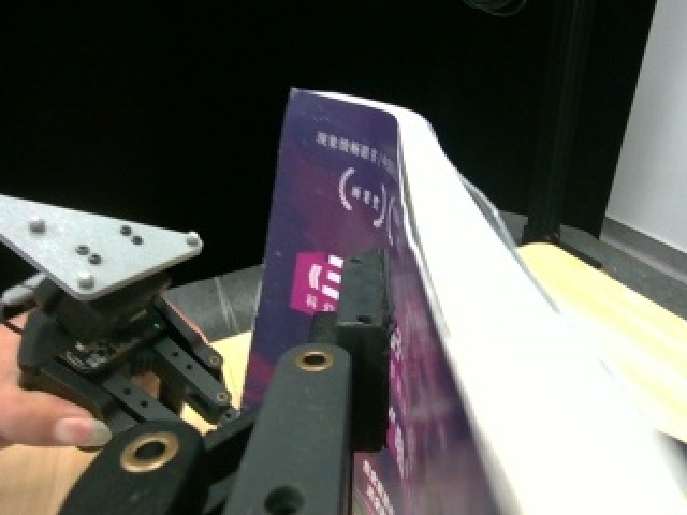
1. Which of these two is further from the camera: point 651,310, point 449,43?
point 449,43
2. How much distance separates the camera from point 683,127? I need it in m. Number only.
1.33
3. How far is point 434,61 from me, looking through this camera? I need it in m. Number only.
1.39
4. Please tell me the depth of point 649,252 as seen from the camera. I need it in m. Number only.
1.55
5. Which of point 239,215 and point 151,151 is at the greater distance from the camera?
point 239,215
